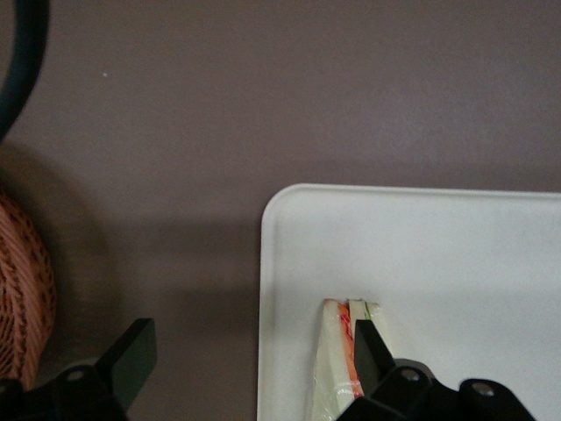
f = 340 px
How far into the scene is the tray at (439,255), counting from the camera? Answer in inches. It's 10.7in away.
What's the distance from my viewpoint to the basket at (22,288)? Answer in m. 0.246m, roughly.
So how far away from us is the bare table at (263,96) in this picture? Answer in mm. 273mm.
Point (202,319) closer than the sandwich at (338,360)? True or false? false
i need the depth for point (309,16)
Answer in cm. The depth is 26.2cm.
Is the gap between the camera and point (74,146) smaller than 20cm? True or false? false
